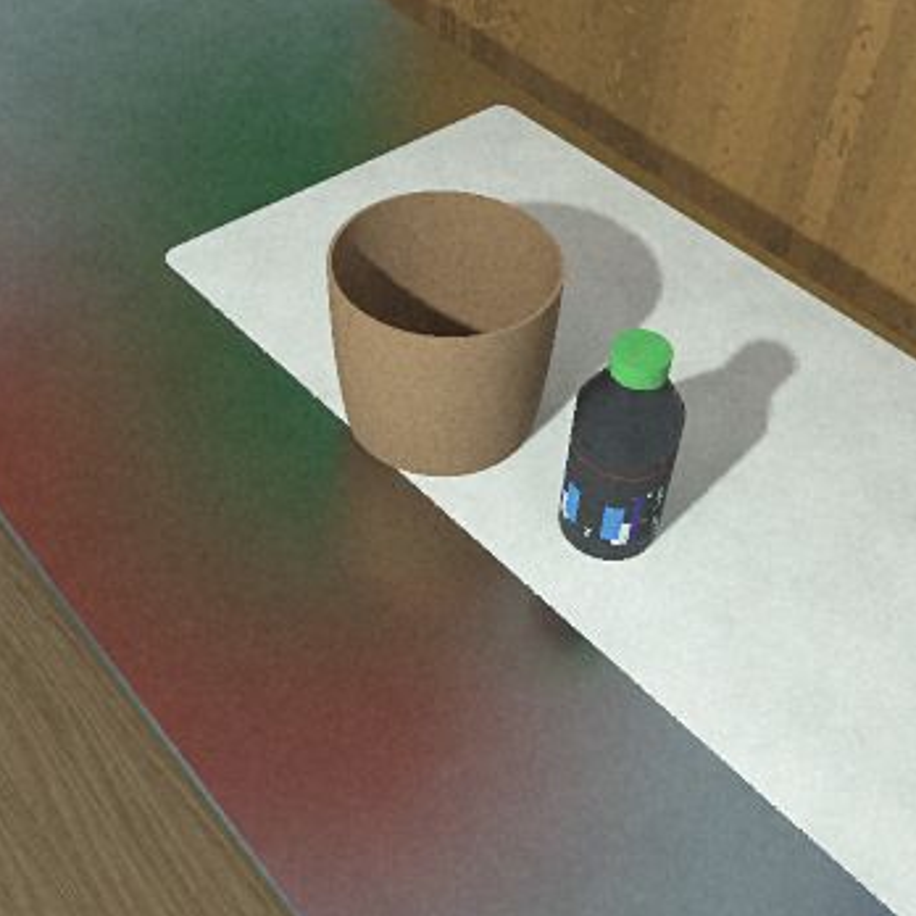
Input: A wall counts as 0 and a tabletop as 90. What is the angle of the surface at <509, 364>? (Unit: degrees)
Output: 1
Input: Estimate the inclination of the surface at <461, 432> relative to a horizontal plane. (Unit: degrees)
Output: 86
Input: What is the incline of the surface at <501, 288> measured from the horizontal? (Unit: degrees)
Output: 87
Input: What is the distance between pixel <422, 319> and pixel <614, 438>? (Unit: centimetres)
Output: 20.8
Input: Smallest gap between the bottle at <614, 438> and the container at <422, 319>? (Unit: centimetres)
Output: 3.7
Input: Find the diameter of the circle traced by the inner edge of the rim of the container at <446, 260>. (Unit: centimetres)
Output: 12.4
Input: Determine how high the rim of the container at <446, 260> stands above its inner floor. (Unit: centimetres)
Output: 10.5
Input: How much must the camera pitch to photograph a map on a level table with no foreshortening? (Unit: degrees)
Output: 42
